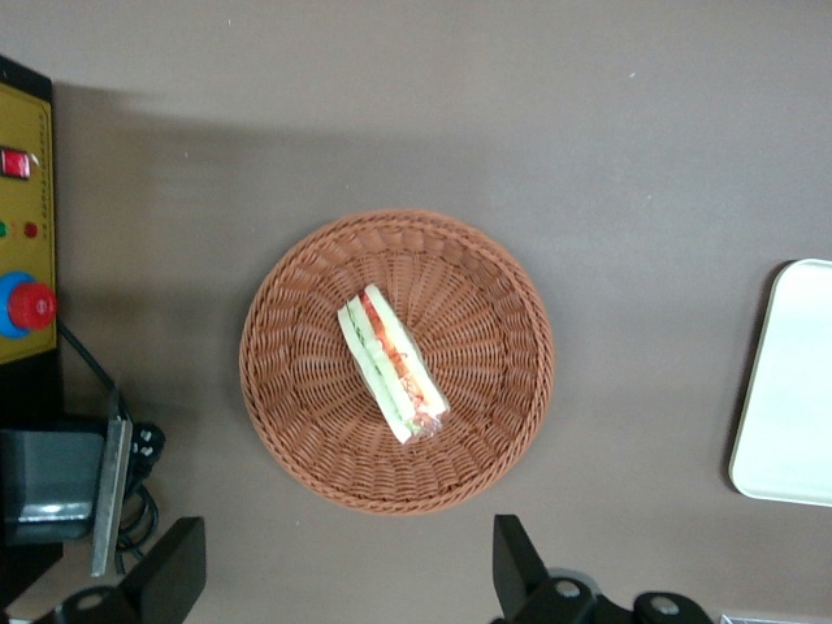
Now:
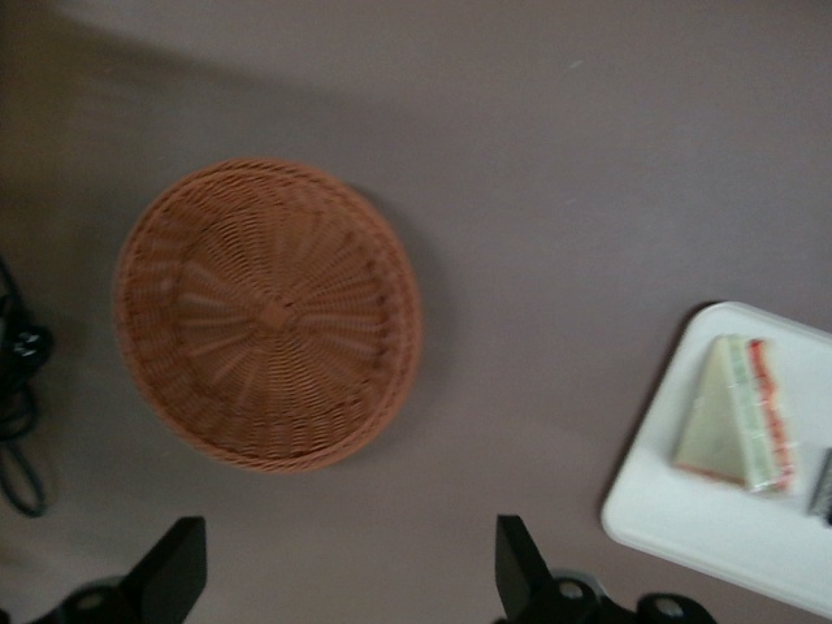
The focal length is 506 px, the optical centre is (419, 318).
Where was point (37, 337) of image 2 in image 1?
[150, 434]
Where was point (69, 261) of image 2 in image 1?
[169, 350]
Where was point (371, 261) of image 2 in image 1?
[483, 287]
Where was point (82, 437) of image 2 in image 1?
[209, 526]
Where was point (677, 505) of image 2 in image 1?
[796, 453]
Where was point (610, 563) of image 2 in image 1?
[747, 522]
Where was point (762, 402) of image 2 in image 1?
out of view
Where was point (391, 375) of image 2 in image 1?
[526, 390]
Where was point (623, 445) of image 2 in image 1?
[736, 409]
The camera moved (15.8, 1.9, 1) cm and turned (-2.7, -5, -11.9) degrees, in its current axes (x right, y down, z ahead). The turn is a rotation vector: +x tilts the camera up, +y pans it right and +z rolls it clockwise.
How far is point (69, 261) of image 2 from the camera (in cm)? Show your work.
Same point in image 1: (169, 350)
Lens distortion: small
Corrected for the turn = (169, 350) rotated by (2.7, 5, 11.9) degrees = (223, 280)
Parallax in x = 223 - 69 = 154 px
Pixels from centre = 223 - 419 = -196 px
Depth = (focal length * move right - pixels from centre * move ahead) / parallax = (506 * 15.8 - (-196) * 1) / 154 = (7994.8 - (-196)) / 154 = 8190.8 / 154 = 53.2 cm
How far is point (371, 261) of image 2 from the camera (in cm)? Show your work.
Same point in image 1: (483, 287)
Lens distortion: small
Corrected for the turn = (483, 287) rotated by (2.7, 5, 11.9) degrees = (536, 281)
Parallax in x = 536 - 371 = 165 px
Pixels from centre = 536 - 419 = 117 px
Depth = (focal length * move right - pixels from centre * move ahead) / parallax = (506 * 15.8 - 117 * 1) / 165 = (7994.8 - 117) / 165 = 7877.8 / 165 = 47.7 cm
